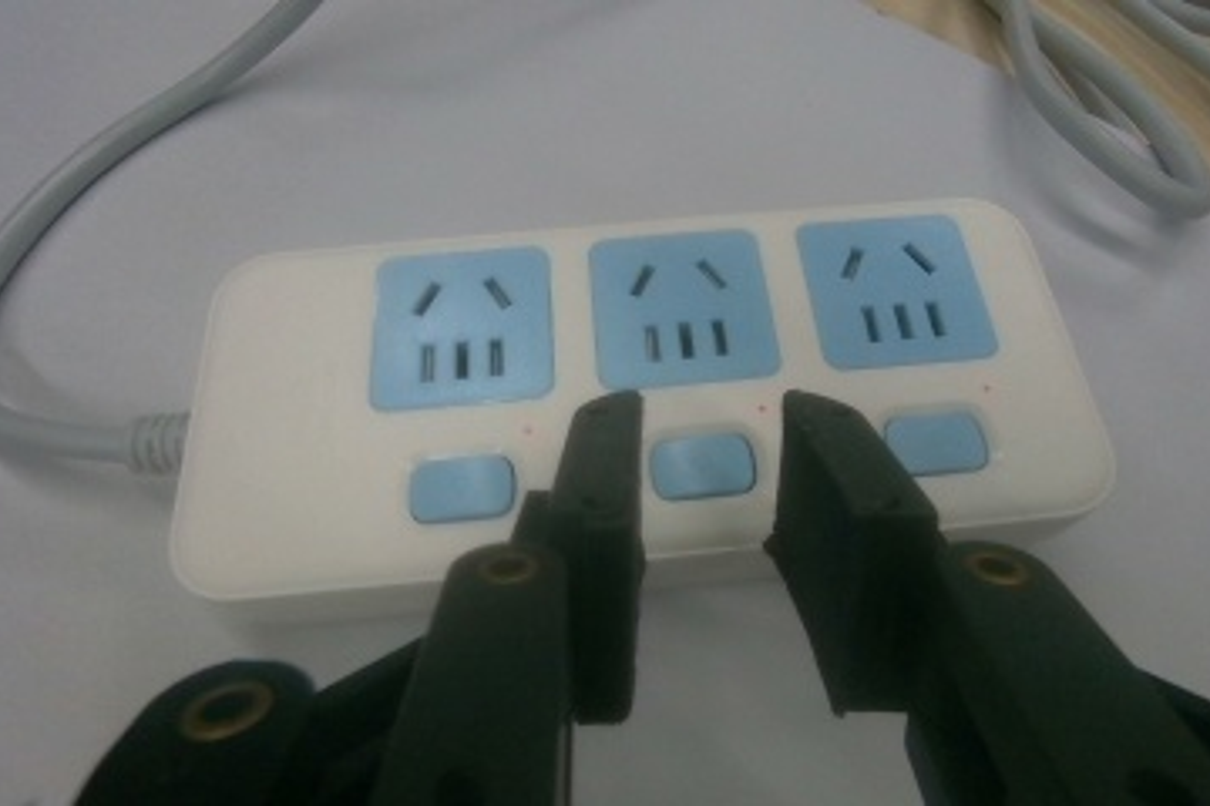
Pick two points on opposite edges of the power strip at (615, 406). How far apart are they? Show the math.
Real size ~ 16.5 cm
Opposite edges: (189, 445), (1076, 364)
Apparent size = sqrt((1076 - 189)**2 + (445 - 364)**2) = 891 px
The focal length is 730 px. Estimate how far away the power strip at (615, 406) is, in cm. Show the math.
Depth = focal length * real size / apparent size = 730 * 16.5 / 891 = 13.5 cm
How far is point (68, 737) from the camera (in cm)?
13.8
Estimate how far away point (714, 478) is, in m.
0.129
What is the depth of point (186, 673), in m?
0.143
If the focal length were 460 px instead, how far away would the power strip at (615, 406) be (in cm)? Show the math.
Depth = focal length * real size / apparent size = 460 * 16.5 / 891 = 8.5 cm
